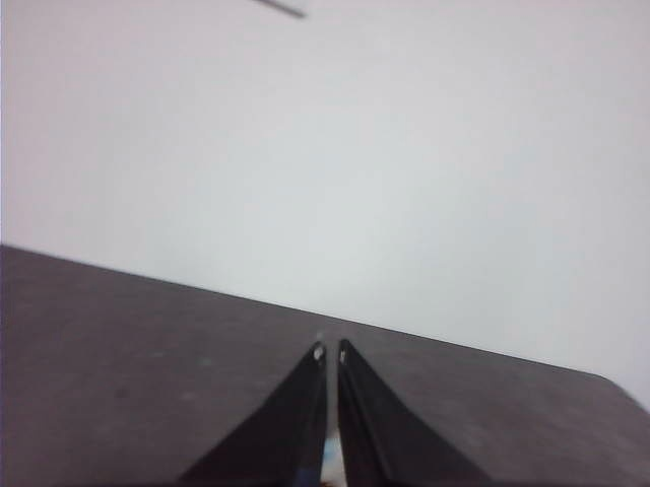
Q: Estimate how far the surface at (225, 277) lies from the surface at (114, 461) in the physical scene. Measure in mm. Just the number.
A: 383
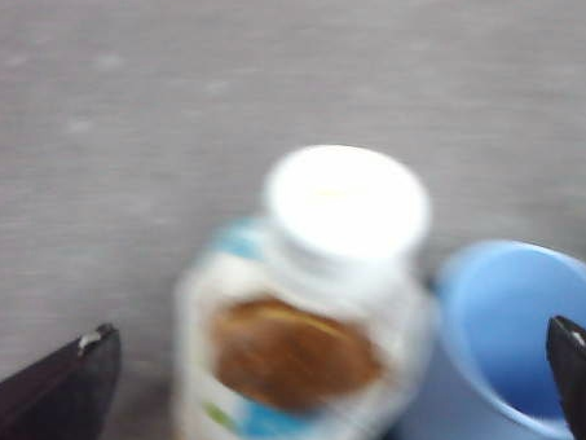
Q: Estimate how far the surface at (184, 67) lies from the surface at (318, 137) in the physical scene. Measure in mm. Just the number.
A: 122
